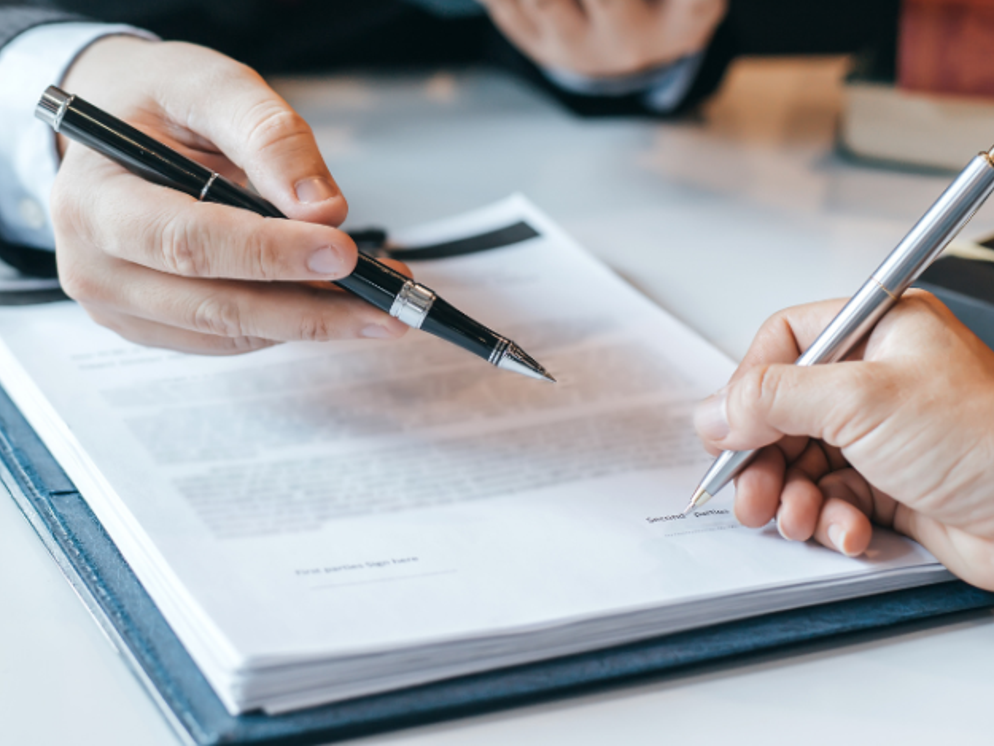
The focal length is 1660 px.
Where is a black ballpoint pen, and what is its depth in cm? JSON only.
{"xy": [239, 198], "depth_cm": 40.6}
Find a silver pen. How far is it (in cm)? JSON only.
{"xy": [888, 283], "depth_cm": 37.5}
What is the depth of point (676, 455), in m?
0.410
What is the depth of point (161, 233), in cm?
39.6
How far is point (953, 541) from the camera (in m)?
0.368
